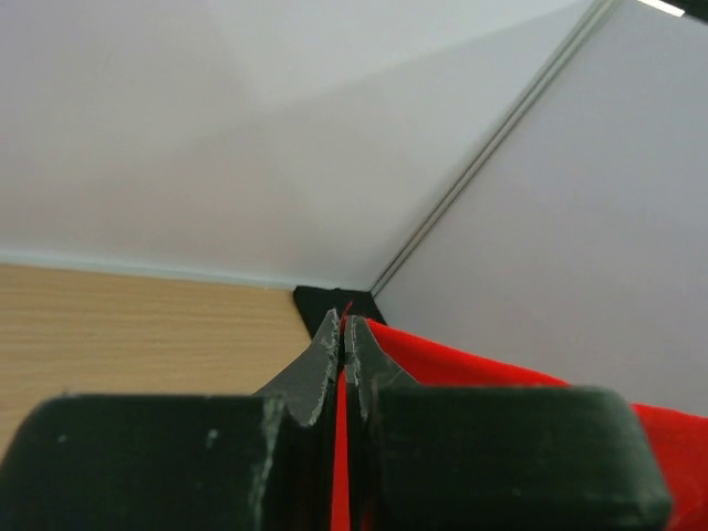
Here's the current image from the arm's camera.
Give me the depth of pixel (x=210, y=235).
A) 151.9 cm
B) 90.4 cm
Answer: B
What's the camera's distance to pixel (x=172, y=33)?
A) 61.5 cm
B) 111.9 cm
C) 33.8 cm
Answer: A
Pixel (x=613, y=481) is it farther from camera than pixel (x=429, y=314)?
A) Yes
B) No
Answer: B
For this photo, is pixel (x=340, y=135) or pixel (x=45, y=174) closer to the camera?
A) pixel (x=340, y=135)
B) pixel (x=45, y=174)
Answer: B
From the camera's point of view, is pixel (x=42, y=85) more than 30 cm away?
A) No
B) Yes
Answer: B
Not the pixel distance, the real one: how far is pixel (x=340, y=135) from pixel (x=42, y=85)?
A) 48.6 cm
B) 27.9 cm
Answer: A
